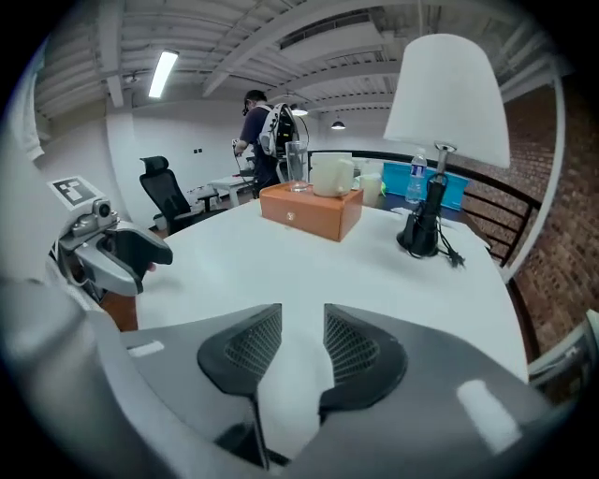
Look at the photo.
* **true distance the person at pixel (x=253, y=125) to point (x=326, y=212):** 99.0 cm
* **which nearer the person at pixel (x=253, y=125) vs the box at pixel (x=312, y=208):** the box
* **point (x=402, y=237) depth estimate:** 27.0 cm
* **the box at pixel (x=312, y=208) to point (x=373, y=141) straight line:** 567.6 cm
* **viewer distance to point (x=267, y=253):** 26.7 cm
